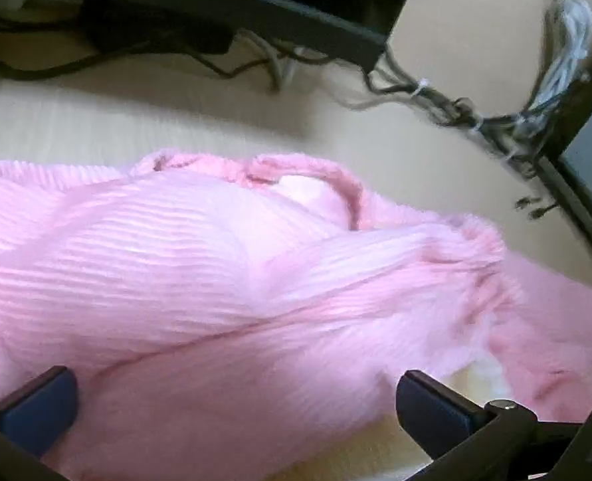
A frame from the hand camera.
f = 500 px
**Question:** what is distance of the spot at (x=336, y=143) to the camera
**Answer:** approximately 13.3 inches

**Question:** What is the distance between the camera and the spot at (x=347, y=82)?
**Answer:** approximately 16.7 inches

**Question:** please estimate depth for the spot at (x=244, y=434)
**Answer:** approximately 5.6 inches

**Question:** How far is the spot at (x=577, y=378) from where the picture was taken?
**Answer:** approximately 9.7 inches

**Question:** What's the range from the camera to the spot at (x=243, y=17)?
**Answer:** approximately 7.2 inches

**Question:** Tell me the distance between the spot at (x=410, y=23) and the spot at (x=244, y=434).
**Answer:** approximately 15.8 inches

